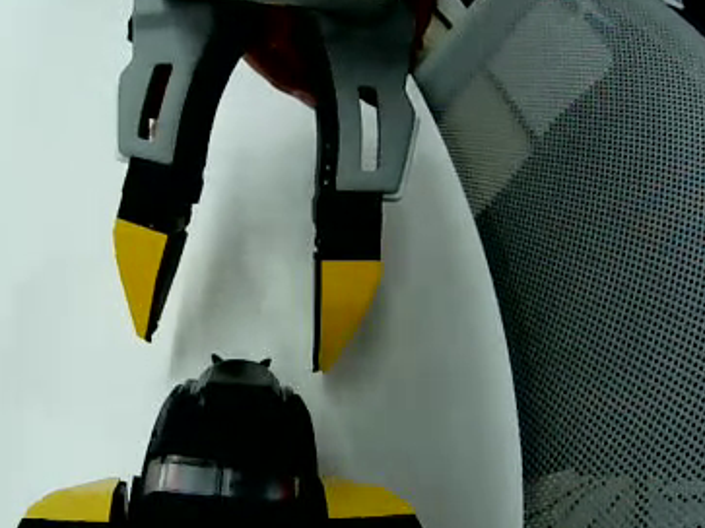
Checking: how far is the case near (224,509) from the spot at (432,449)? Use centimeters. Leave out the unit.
12.6

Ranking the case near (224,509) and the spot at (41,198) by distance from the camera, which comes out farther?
spot at (41,198)

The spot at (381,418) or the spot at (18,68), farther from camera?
spot at (18,68)

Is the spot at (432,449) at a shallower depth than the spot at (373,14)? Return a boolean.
False

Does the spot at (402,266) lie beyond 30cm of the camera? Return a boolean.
False

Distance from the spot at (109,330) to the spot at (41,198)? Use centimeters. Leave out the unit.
11.2

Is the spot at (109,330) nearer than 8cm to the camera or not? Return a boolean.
False

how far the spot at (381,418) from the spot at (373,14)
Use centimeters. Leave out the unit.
15.9

